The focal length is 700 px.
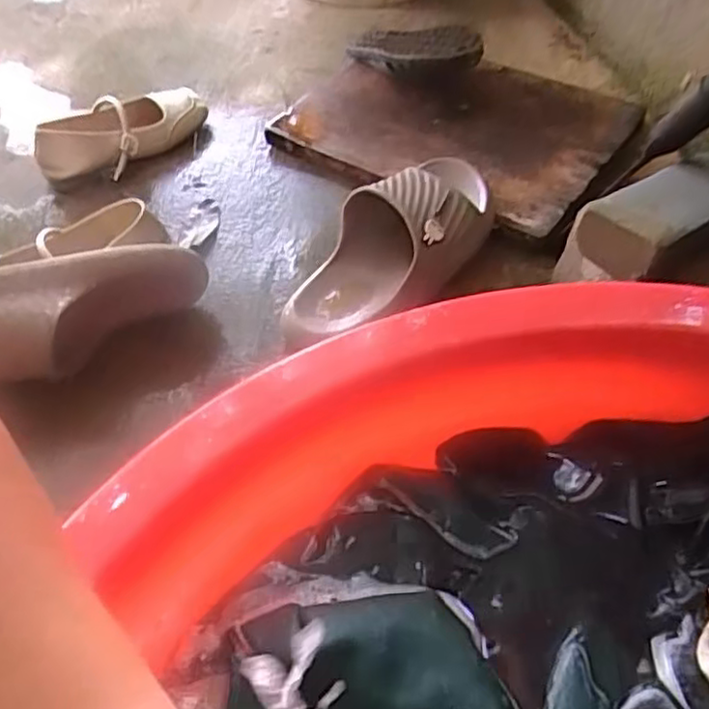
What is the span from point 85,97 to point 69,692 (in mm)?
787

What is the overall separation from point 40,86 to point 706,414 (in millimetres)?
853

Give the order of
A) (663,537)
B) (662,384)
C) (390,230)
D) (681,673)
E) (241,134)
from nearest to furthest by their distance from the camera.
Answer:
(681,673), (663,537), (662,384), (390,230), (241,134)

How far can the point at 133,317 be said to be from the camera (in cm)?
62.4

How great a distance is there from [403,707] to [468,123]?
694 millimetres

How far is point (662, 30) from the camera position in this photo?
2.851 ft

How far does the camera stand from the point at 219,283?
696 mm

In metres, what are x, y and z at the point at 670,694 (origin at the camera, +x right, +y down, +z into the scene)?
(0.159, 0.171, 0.351)

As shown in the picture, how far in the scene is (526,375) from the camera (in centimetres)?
44.8

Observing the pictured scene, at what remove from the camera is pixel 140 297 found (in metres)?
0.607

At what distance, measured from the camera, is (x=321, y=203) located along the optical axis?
0.760 m

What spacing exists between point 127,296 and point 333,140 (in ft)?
1.052

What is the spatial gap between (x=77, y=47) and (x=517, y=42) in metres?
0.642

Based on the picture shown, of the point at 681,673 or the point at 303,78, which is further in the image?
the point at 303,78

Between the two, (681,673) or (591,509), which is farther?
(591,509)

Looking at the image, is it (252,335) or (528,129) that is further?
(528,129)

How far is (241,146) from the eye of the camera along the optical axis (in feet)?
2.684

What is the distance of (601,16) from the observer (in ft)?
3.058

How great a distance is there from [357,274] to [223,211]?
18.4 cm

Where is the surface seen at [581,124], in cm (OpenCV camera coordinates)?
(26.5, -26.9, 81.4)

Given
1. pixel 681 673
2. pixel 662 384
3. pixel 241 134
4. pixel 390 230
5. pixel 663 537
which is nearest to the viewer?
pixel 681 673

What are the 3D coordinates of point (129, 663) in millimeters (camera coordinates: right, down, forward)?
(-83, 114, 257)

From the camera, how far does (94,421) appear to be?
612 mm
